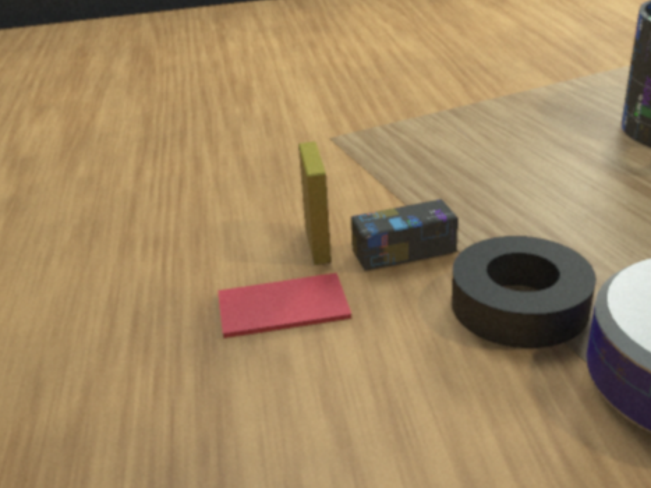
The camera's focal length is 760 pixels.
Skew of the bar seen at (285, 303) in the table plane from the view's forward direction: 82 deg
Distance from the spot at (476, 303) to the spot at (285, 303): 9.0 cm
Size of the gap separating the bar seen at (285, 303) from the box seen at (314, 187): 1.3 cm
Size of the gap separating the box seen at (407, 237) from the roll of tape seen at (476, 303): 2.0 cm
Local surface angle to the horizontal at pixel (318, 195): 90 deg
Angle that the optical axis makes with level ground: 32 deg
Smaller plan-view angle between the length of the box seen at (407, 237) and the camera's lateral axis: 16 deg
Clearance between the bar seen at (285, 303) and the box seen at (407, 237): 1.4 cm
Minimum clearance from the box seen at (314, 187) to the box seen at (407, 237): 1.2 cm
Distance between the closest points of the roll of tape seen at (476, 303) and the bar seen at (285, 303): 4.7 cm
